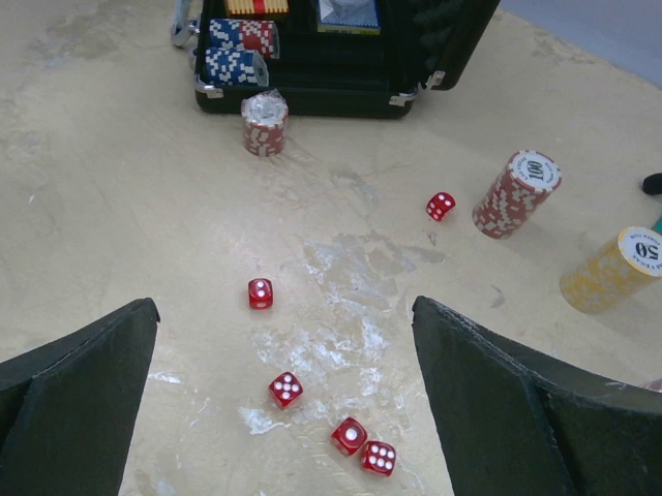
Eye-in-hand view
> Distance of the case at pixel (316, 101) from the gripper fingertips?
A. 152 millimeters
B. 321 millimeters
B.
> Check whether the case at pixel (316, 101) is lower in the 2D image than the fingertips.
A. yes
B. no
B.
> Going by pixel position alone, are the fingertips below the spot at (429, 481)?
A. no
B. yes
A.
